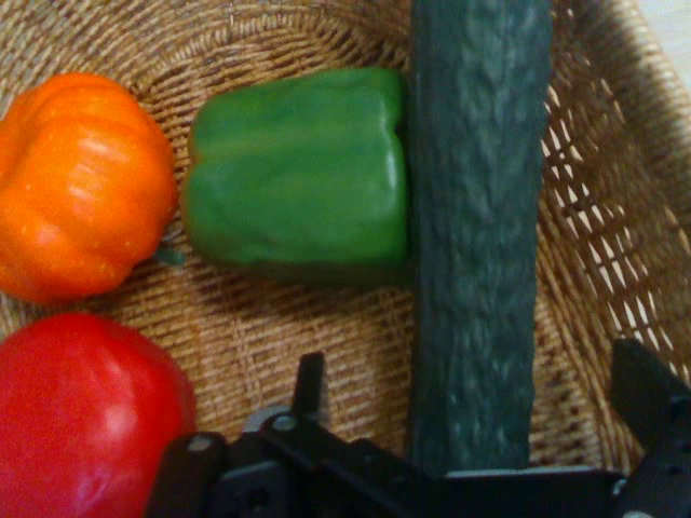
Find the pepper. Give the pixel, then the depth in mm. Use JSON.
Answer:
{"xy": [296, 174], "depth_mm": 195}

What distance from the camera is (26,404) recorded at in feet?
0.621

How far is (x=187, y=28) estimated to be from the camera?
0.862 feet

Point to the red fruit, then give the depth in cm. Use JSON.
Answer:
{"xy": [86, 421], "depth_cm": 18.7}

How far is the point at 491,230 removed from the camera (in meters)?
0.172

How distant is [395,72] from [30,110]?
0.397 feet

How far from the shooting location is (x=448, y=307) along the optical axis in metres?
0.178

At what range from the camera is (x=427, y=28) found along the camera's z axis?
0.176m

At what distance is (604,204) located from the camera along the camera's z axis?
207 mm

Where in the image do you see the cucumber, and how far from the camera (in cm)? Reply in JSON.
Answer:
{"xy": [475, 215], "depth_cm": 17.2}

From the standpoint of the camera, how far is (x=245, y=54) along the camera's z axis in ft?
0.864

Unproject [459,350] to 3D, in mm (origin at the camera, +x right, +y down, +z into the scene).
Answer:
(31, 25, 177)

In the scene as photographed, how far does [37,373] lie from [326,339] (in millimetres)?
99

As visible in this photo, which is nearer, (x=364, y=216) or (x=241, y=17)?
(x=364, y=216)

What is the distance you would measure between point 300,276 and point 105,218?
0.209ft

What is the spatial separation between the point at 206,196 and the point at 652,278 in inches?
5.44

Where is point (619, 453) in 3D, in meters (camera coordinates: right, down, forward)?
(0.092, 0.066, 0.222)

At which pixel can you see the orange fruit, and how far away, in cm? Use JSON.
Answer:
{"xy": [76, 185], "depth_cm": 20.2}

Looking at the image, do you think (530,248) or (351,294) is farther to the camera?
(351,294)

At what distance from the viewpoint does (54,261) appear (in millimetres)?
204
